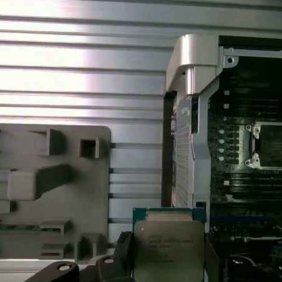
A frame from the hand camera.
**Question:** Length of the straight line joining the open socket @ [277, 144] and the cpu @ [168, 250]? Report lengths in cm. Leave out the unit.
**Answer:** 31.0

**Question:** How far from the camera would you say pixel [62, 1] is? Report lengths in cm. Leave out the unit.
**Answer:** 40.7

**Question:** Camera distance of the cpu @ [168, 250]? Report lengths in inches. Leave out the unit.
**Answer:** 5.8

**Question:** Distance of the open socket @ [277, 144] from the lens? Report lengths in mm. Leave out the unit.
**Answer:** 378

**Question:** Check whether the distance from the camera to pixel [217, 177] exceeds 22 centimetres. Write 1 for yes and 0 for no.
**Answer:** 1

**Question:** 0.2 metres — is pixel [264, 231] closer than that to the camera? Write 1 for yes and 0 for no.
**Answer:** 0

